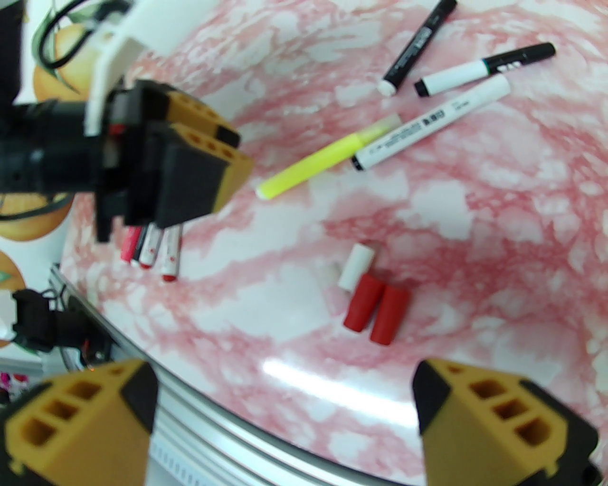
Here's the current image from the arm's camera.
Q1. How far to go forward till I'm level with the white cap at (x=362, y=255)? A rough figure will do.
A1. Depth-wise, along the approach, the white cap at (x=362, y=255) lies in front of the fingers by 12 centimetres.

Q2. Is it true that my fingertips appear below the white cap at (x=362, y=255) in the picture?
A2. Yes.

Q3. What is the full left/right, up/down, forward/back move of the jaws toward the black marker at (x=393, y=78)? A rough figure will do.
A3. The TCP reaches the black marker at (x=393, y=78) after a tool-frame translation of 8 centimetres right, 9 centimetres up and 20 centimetres forward.

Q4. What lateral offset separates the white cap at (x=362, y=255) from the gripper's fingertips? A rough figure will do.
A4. The sideways correction needed to align the end effector with the white cap at (x=362, y=255) is 5 centimetres right.

